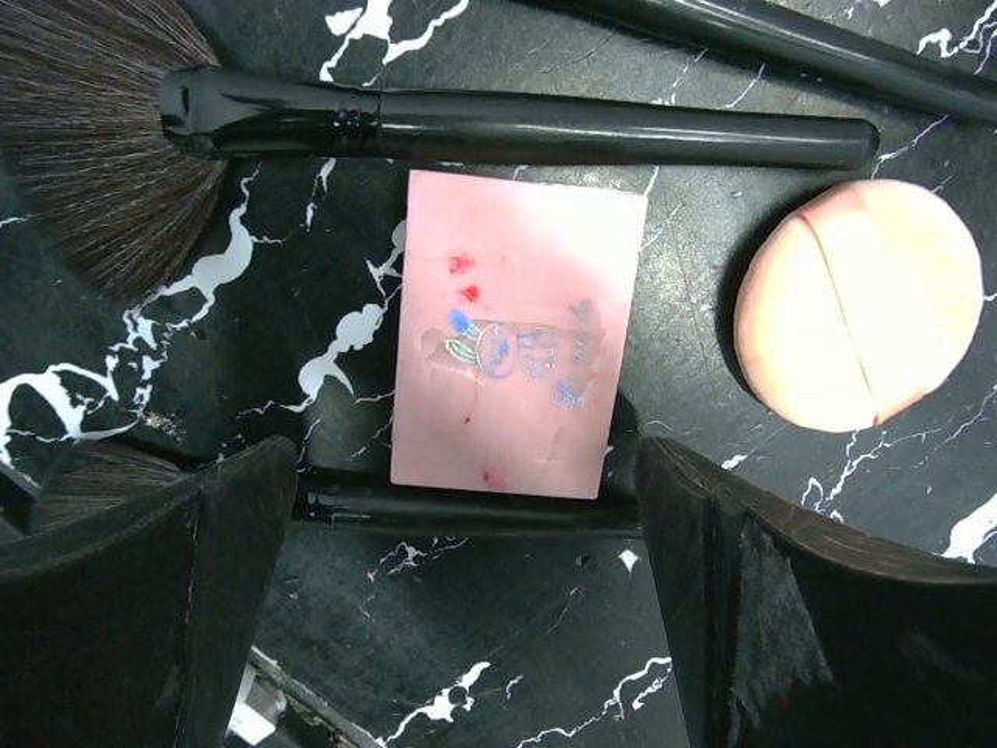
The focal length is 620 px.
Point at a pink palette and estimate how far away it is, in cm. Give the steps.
Location: (517, 284)
Edge pixels: (501, 491), (529, 184)
Size in the image = √((529 - 501)² + (491 - 184)²) = 308 px
Actual size ≈ 7.2 cm
Depth = focal length · actual size / size in the image = 620 · 7.2 / 308 = 14.5 cm
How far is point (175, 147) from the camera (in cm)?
12.4
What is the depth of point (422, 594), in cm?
17.1
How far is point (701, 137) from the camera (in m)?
0.128
